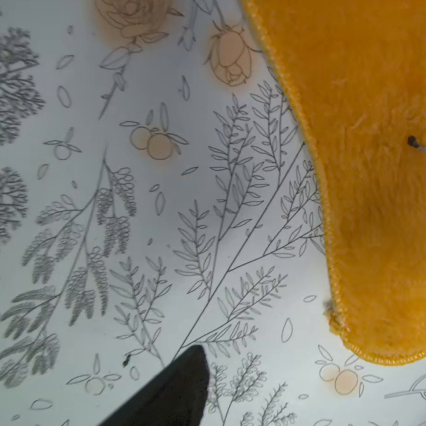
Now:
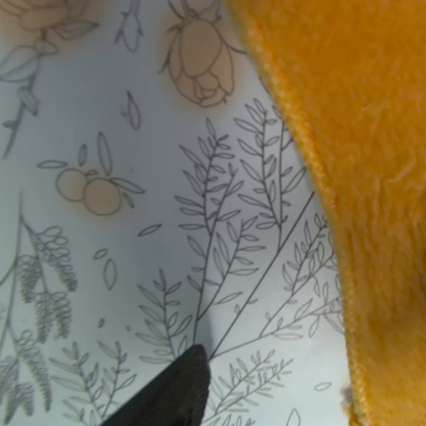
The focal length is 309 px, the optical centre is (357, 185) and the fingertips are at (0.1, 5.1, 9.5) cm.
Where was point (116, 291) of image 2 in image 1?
[162, 216]
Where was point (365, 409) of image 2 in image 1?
[340, 309]
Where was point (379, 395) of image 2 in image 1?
[350, 294]
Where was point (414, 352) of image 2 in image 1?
[374, 257]
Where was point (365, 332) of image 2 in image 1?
[338, 240]
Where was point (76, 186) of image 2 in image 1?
[143, 139]
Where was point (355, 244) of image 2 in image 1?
[330, 173]
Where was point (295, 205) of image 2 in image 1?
[290, 153]
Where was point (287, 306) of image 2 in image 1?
[284, 230]
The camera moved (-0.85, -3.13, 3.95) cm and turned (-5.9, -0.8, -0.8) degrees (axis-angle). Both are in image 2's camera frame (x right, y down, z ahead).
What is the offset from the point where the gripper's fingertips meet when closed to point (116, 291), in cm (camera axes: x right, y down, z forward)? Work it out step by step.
Match in image 1: (162, 216)
Lens distortion: small
With the camera's turn undone = (162, 216) rotated by (5.9, 0.8, 0.8) degrees = (169, 181)
Parallax in y = 181 - 291 = -110 px
Pixels from centre = 181 - 185 = -4 px
Depth = (focal length · move down - pixels from centre · move ahead) / parallax = (309 · (-3.13) - (-4) · 3.95) / (-110) = (-967.17 - (-15.8)) / (-110) = -951.37 / (-110) = 8.6 cm
Right of the camera ≈ -6.8 cm
Down from the camera ≈ 2.8 cm
From the fingertips = (right, down, depth) - fingertips = (-6.8, 2.8, 8.6) - (0.1, 5.1, 9.5) = (-6.9, -2.3, -0.9) cm
Between the fingers? no
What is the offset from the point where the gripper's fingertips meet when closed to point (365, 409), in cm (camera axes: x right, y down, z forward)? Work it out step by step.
Match in image 1: (340, 309)
Lens distortion: small
With the camera's turn undone = (340, 309) rotated by (5.9, 0.8, 0.8) degrees = (343, 273)
Parallax in y = 273 - 409 = -136 px
Pixels from centre = 273 - 185 = 88 px
Depth = (focal length · move down - pixels from centre · move ahead) / parallax = (309 · (-3.13) - 88 · 3.95) / (-136) = (-967.17 - 347.6) / (-136) = -1314.77 / (-136) = 9.7 cm
Right of the camera ≈ 0.2 cm
Down from the camera ≈ 6.6 cm
From the fingertips = (right, down, depth) - fingertips = (0.2, 6.6, 9.7) - (0.1, 5.1, 9.5) = (0.1, 1.5, 0.2) cm
Between the fingers? maybe
